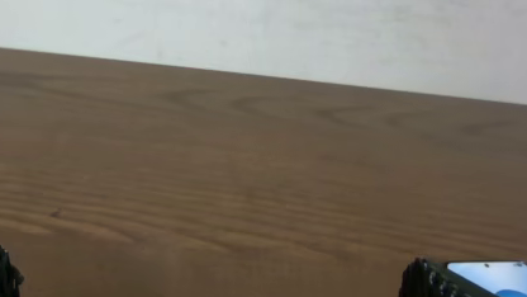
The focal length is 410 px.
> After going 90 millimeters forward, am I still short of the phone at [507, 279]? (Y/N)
Y
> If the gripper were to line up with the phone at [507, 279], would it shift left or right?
right
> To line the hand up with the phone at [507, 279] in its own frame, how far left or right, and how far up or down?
right 232 millimeters and down 168 millimeters
